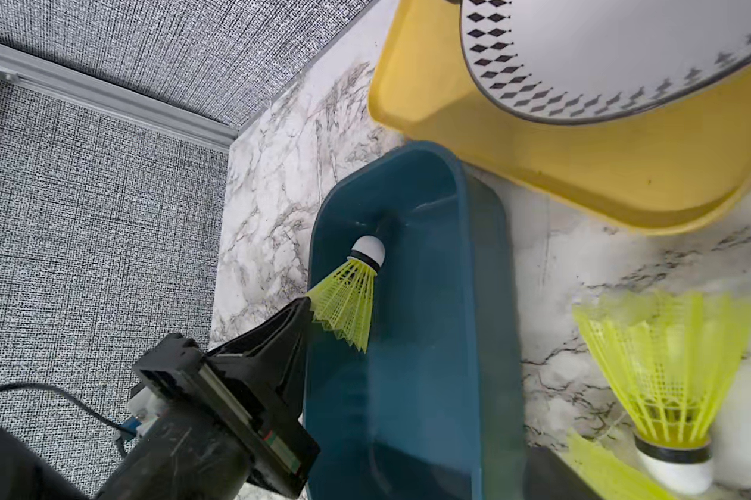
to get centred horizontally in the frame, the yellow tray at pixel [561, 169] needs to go left.
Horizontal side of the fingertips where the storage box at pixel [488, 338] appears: right
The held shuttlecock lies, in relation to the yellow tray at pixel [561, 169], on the left side of it in the image.
